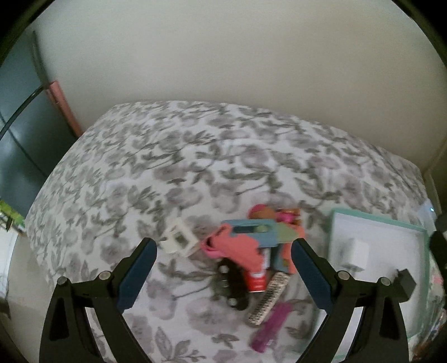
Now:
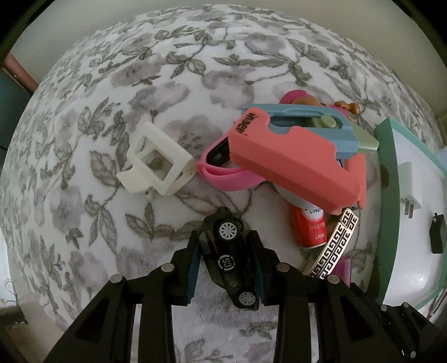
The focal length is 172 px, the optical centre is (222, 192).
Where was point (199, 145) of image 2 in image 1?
[204, 232]
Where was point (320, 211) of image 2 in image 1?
[260, 273]
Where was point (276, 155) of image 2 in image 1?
[228, 247]
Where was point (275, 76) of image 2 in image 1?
[255, 187]
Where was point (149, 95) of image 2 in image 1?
[178, 194]
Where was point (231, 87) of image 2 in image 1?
[226, 197]
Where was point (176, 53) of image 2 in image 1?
[196, 164]
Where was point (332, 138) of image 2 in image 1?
[261, 237]
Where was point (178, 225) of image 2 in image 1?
[187, 272]
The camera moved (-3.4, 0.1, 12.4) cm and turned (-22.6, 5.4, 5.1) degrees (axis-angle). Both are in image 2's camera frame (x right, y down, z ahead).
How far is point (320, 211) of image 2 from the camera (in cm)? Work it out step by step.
In image 1: (260, 273)
Lens distortion: too large to triangulate
Estimated depth ≈ 10.9 cm
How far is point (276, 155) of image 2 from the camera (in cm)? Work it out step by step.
In image 1: (228, 247)
Lens distortion: small
Without the rotation = (228, 247) rotated by (22.6, -5.4, -5.1) degrees = (213, 177)
Shift in x = 213 − 276 = -63 px
Pixels from centre = 213 − 222 = -9 px
Depth = (focal length × move right − pixels from centre × move ahead) / shift = (172 × (-3.4) − (-9) × 12.4) / (-63) = (-584.8 − (-111.6)) / (-63) = -473.2 / (-63) = 7.5 cm
